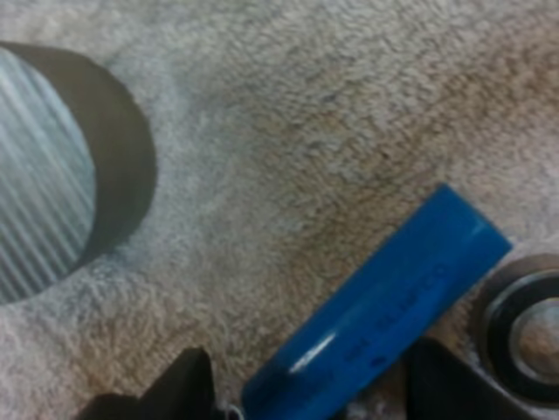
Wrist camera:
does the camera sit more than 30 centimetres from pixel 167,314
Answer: no
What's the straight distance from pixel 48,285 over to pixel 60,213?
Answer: 1.3 centimetres
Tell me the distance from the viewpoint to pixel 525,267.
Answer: 10.6 centimetres
